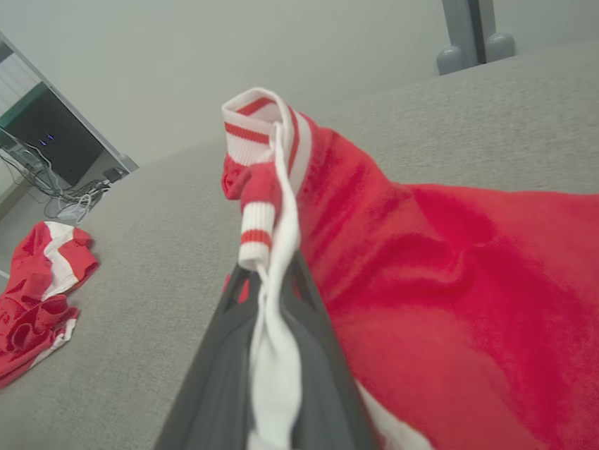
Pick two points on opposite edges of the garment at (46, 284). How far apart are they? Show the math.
Actual size ≈ 21.8 cm
Opposite edges: (0, 388), (72, 226)
Size in the image = √((72 - 0)² + (388 - 226)²) = 177 px
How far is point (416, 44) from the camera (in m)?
0.579
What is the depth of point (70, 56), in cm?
86.1
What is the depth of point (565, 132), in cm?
19.7
